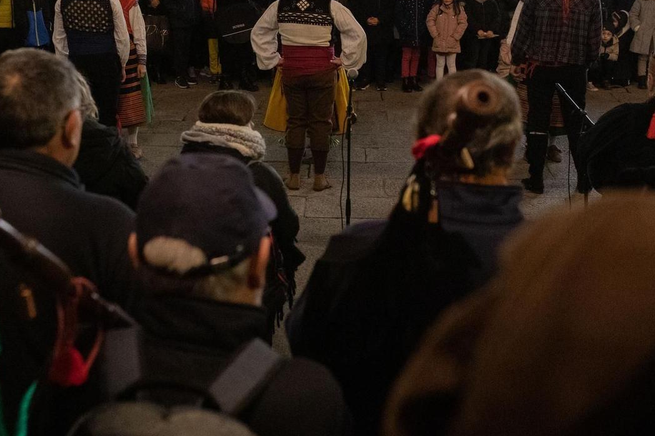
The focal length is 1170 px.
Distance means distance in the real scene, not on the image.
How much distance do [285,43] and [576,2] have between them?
87.3 inches

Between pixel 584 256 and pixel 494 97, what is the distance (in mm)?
1901

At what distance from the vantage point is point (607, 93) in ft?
42.6

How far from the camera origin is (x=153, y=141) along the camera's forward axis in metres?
10.7

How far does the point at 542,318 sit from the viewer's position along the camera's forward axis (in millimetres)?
1182

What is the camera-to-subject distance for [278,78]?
8937 millimetres

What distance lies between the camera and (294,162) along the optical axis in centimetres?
907

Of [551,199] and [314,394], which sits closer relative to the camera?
[314,394]

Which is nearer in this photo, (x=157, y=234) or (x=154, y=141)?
(x=157, y=234)

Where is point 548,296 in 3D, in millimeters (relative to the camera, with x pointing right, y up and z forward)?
(223, -79, 1187)

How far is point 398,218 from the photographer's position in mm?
2871

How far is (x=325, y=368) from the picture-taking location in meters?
2.47

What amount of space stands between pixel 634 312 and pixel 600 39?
802cm

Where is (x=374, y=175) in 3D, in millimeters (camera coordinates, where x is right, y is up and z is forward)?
(382, 348, 9516)

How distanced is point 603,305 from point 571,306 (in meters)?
0.03

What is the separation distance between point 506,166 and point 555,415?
195 centimetres

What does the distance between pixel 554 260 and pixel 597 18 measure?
7954 millimetres

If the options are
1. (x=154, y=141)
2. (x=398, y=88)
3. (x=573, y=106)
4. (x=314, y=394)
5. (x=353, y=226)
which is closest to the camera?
(x=314, y=394)

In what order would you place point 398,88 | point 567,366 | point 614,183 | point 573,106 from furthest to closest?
1. point 398,88
2. point 573,106
3. point 614,183
4. point 567,366

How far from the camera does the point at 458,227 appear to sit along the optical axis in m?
2.93

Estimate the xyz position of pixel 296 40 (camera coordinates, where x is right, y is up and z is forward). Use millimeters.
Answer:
(-231, 1318, 8573)

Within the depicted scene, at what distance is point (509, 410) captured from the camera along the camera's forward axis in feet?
3.89

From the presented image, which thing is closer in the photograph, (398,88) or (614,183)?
(614,183)
